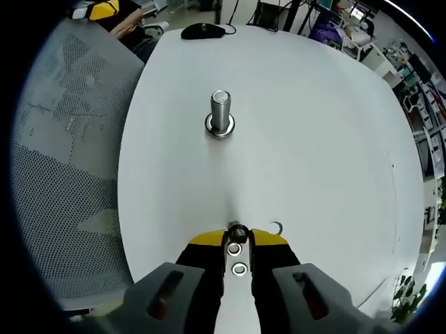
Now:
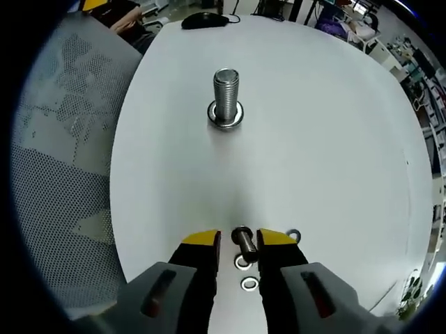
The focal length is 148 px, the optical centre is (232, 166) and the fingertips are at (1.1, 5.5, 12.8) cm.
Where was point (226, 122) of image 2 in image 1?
[221, 132]
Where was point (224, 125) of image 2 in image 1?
[218, 134]
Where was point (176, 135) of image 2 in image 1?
[177, 142]
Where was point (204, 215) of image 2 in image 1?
[202, 214]
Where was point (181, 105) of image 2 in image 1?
[181, 115]
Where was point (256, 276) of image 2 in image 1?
[245, 263]
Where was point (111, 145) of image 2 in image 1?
[116, 149]
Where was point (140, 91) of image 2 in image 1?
[144, 100]
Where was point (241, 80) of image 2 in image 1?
[233, 97]
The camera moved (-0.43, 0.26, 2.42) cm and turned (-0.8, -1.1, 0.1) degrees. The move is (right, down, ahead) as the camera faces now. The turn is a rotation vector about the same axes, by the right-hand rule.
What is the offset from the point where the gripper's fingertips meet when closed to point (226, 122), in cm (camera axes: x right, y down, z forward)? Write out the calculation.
Match in image 1: (221, 132)
Lens distortion: small
With the camera's turn undone = (221, 132) rotated by (0.8, 1.1, -0.1) degrees = (224, 130)
Shift in y = 130 - 122 = 8 px, too small to triangulate
Estimated depth ≈ 14.0 cm
Right of the camera = (x - centre x) · depth / focal length = (226 - 232) · 14.0 / 148 = -0.6 cm
Down from the camera = (y - centre y) · depth / focal length = (122 - 166) · 14.0 / 148 = -4.2 cm
Offset = (right, down, depth) - fingertips = (-0.6, -4.2, 14.0) - (1.1, 5.5, 12.8) = (-1.7, -9.7, 1.2) cm
Between the fingers? no
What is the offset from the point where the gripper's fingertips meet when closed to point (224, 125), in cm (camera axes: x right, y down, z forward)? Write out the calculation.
Match in image 1: (218, 134)
Lens distortion: small
With the camera's turn undone = (218, 134) rotated by (0.8, 1.1, -0.1) degrees = (221, 132)
Shift in y = 132 - 125 = 7 px, too small to triangulate
Estimated depth ≈ 14.1 cm
Right of the camera ≈ -0.9 cm
Down from the camera ≈ -4.0 cm
Offset = (right, down, depth) - fingertips = (-0.9, -4.0, 14.1) - (1.1, 5.5, 12.8) = (-2.0, -9.5, 1.3) cm
Between the fingers? no
